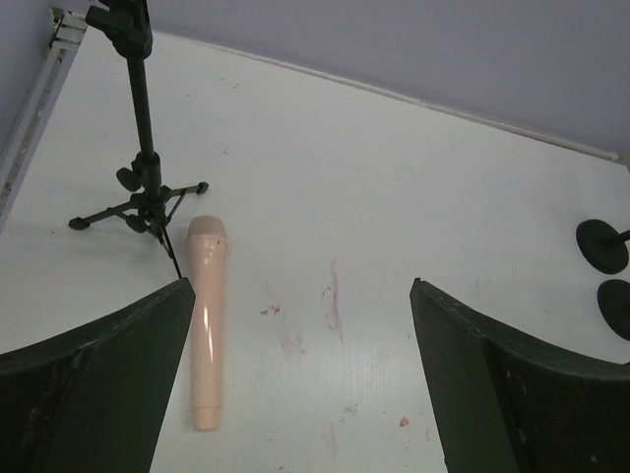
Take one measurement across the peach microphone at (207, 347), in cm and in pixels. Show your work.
Actual size: about 23.0 cm
Endpoints: (207, 216), (207, 429)
Size in pixels = 429 - 216 = 213 px
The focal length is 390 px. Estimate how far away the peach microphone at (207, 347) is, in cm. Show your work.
Depth = focal length * actual size / size in pixels = 390 * 23.0 / 213 = 42.1 cm
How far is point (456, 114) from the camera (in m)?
0.749
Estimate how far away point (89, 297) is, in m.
0.419
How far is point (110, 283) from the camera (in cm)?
43.2
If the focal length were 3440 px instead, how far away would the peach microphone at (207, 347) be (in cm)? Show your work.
Depth = focal length * actual size / size in pixels = 3440 * 23.0 / 213 = 371.5 cm
